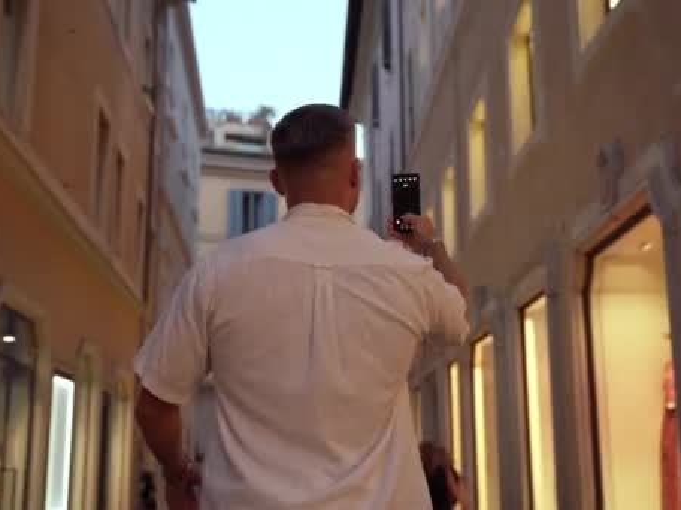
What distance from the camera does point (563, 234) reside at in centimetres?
861

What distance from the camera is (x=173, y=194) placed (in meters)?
26.8

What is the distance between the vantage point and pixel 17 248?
10.6m

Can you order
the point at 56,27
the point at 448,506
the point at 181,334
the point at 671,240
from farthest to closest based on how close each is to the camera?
the point at 56,27, the point at 448,506, the point at 671,240, the point at 181,334

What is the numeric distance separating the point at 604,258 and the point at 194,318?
637 centimetres

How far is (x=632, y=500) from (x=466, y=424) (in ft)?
17.7

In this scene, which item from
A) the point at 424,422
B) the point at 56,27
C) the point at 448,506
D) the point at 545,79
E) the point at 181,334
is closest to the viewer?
the point at 181,334

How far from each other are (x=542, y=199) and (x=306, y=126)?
7.44 metres

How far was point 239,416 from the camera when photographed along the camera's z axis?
1.97m

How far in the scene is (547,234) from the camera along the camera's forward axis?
30.4ft

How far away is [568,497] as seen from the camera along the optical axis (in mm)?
8205

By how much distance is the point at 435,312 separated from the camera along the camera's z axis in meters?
2.12

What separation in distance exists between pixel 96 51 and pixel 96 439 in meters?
5.46

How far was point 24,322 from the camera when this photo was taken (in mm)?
11011

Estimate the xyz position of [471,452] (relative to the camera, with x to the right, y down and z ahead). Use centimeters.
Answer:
(152, 231, 1260)

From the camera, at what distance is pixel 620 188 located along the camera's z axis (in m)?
7.06

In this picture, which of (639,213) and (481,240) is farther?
(481,240)

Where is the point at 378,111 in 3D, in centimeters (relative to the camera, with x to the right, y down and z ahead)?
(96, -361, 2712)

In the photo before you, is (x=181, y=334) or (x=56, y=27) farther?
(x=56, y=27)

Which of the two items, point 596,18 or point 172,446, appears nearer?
point 172,446

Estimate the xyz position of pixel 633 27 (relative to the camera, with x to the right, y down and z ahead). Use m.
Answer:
(1.86, -1.44, 6.84)

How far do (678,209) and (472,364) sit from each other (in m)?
7.39

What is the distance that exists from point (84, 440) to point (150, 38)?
9.59 m
